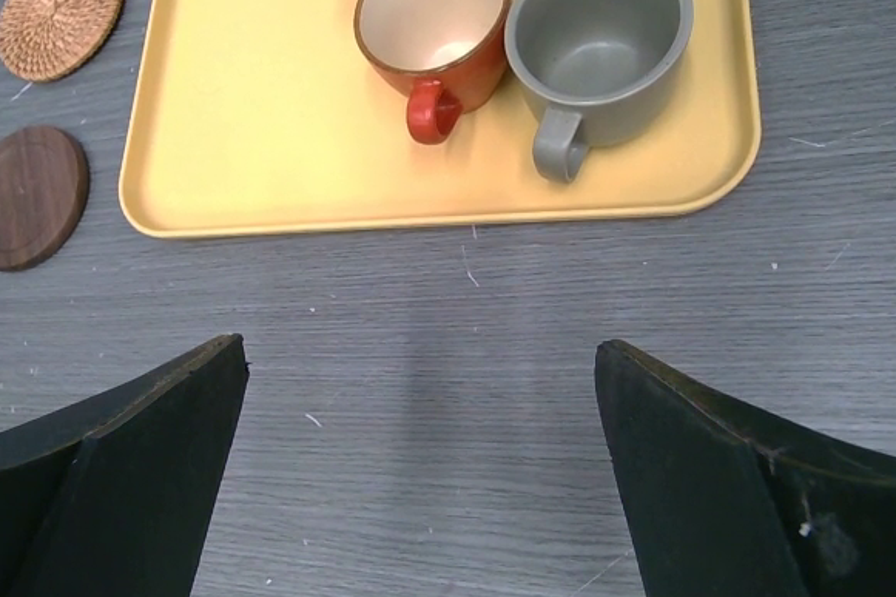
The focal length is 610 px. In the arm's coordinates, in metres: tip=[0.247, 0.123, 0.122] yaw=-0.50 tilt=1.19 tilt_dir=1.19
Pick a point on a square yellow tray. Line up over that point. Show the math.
Square yellow tray: at (269, 131)
Going straight down, the gripper lands at: (501, 396)
Error right in the picture ≈ -0.116 m
Error up in the picture ≈ 0.139 m
Picture right, in the arm's axes = (cos(yaw), sin(yaw)) = (cos(-0.50), sin(-0.50)) = (0.878, -0.479)
Picture up, in the arm's axes = (-sin(yaw), cos(yaw)) = (0.479, 0.878)
Move = error right × picture right + error up × picture up = -0.116 × (0.878, -0.479) + 0.139 × (0.479, 0.878) = (-0.035, 0.178) m
Target = tip + move = (0.247, 0.123) + (-0.035, 0.178) = (0.212, 0.301) m
Distance to move = √((-0.035)² + 0.178²) = 0.181 m
Lined up before the move (within 0.02 m)? 0.181 ≥ 0.02, so no
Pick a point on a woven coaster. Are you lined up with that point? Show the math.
Woven coaster: at (59, 13)
Going straight down, the gripper lands at: (501, 396)
Error right in the picture ≈ -0.270 m
Error up in the picture ≈ 0.247 m
Picture right, in the arm's axes = (cos(yaw), sin(yaw)) = (cos(-0.50), sin(-0.50)) = (0.878, -0.479)
Picture up, in the arm's axes = (-sin(yaw), cos(yaw)) = (0.479, 0.878)
Move = error right × picture right + error up × picture up = -0.270 × (0.878, -0.479) + 0.247 × (0.479, 0.878) = (-0.119, 0.346) m
Target = tip + move = (0.247, 0.123) + (-0.119, 0.346) = (0.128, 0.469) m
Distance to move = √((-0.119)² + 0.346²) = 0.366 m
Lined up (within 0.02 m)? 0.366 ≥ 0.02, so no
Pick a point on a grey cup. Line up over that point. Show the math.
Grey cup: at (597, 33)
Going straight down, the gripper lands at: (501, 396)
Error right in the picture ≈ 0.052 m
Error up in the picture ≈ 0.149 m
Picture right, in the arm's axes = (cos(yaw), sin(yaw)) = (cos(-0.50), sin(-0.50)) = (0.878, -0.479)
Picture up, in the arm's axes = (-sin(yaw), cos(yaw)) = (0.479, 0.878)
Move = error right × picture right + error up × picture up = 0.052 × (0.878, -0.479) + 0.149 × (0.479, 0.878) = (0.117, 0.106) m
Target = tip + move = (0.247, 0.123) + (0.117, 0.106) = (0.364, 0.229) m
Distance to move = √(0.117² + 0.106²) = 0.158 m
Lined up before the move (within 0.02 m)? 0.158 ≥ 0.02, so no
